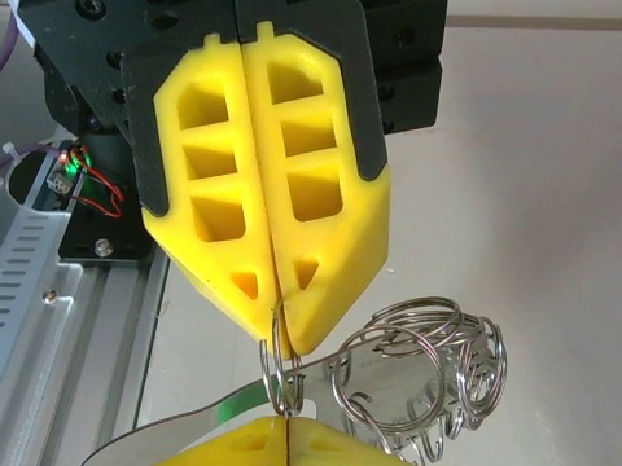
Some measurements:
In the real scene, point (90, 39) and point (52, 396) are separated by 25.3 centimetres, point to point.
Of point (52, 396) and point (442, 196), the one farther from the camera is point (442, 196).
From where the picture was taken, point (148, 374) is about 31.4 centimetres away.
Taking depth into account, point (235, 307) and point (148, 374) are 24.5 centimetres apart.
